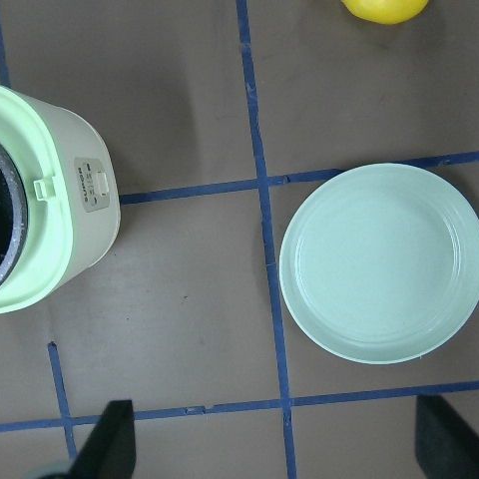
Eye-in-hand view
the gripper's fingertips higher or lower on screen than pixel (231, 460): higher
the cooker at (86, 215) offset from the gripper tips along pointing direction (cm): 20
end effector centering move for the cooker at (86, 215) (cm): left: 13 / up: 5
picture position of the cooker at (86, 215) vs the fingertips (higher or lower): higher
